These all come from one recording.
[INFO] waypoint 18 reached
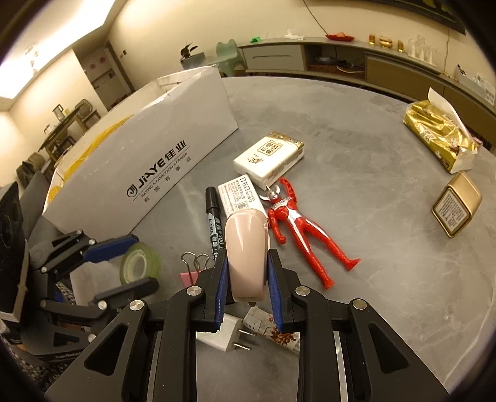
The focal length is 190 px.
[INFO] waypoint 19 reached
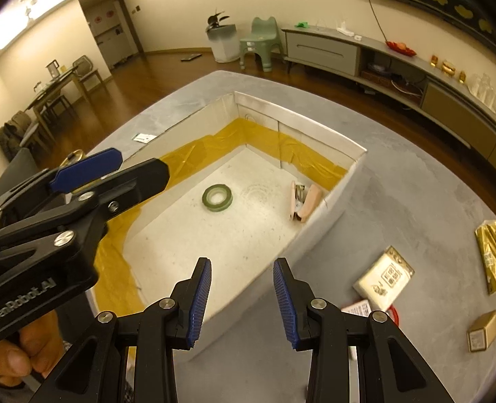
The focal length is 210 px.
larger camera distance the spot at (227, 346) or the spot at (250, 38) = The spot at (250, 38)
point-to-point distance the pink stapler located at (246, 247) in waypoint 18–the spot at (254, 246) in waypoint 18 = 0.5 cm
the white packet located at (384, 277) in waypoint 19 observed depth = 20.3 cm
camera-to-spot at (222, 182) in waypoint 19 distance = 35.5 cm
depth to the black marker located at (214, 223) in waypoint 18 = 19.1 cm
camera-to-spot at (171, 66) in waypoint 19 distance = 239.9 cm
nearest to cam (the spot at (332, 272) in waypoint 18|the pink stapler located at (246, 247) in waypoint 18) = The pink stapler located at (246, 247) in waypoint 18
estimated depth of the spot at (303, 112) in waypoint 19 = 44.7 cm
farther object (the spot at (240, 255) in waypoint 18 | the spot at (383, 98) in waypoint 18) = The spot at (383, 98) in waypoint 18
